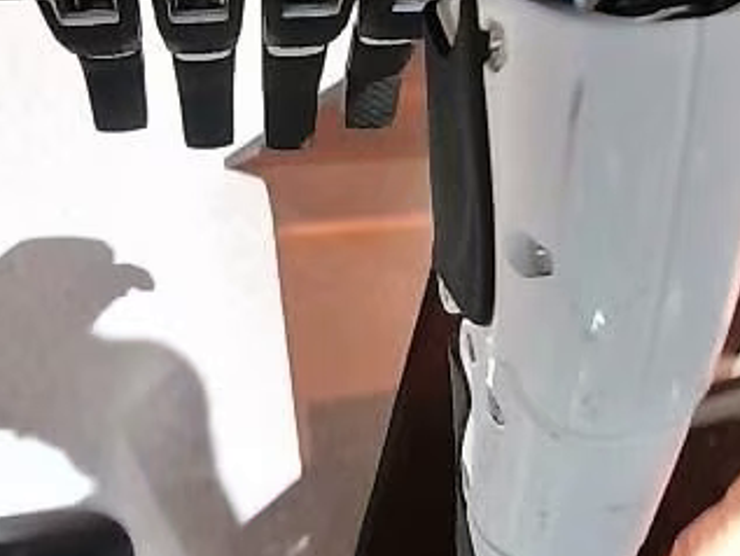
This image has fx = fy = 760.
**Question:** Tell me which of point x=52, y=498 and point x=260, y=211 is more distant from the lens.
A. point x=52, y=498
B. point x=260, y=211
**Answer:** B

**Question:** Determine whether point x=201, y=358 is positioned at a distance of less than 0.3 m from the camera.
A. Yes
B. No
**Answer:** B

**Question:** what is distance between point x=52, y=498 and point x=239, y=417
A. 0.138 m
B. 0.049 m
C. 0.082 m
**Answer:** A

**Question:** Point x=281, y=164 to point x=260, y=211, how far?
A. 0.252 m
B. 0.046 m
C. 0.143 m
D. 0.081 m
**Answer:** B

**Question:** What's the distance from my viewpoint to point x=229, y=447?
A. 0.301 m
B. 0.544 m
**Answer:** B

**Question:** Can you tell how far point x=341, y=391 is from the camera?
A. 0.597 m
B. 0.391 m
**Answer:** A

